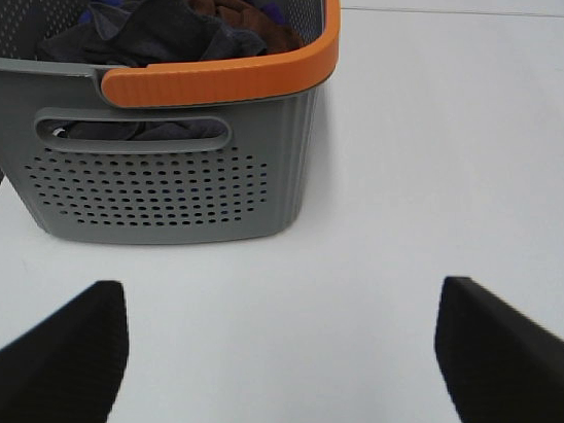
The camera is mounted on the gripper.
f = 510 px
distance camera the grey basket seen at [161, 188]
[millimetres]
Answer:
I'd say 368 mm.
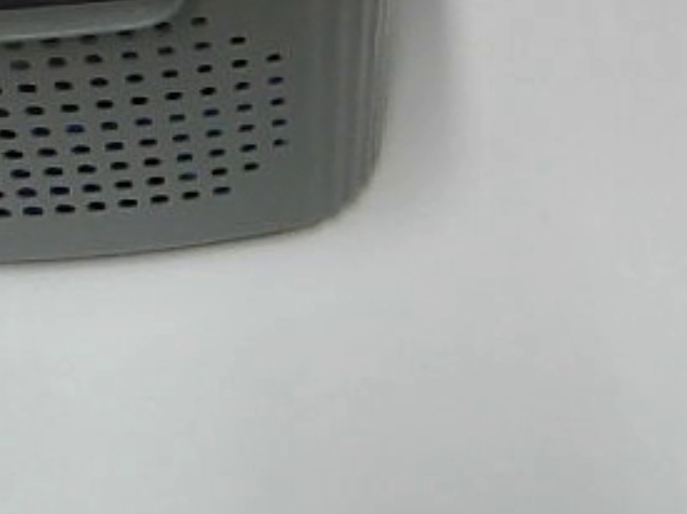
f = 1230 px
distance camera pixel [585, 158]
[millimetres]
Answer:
I'd say 465 mm.
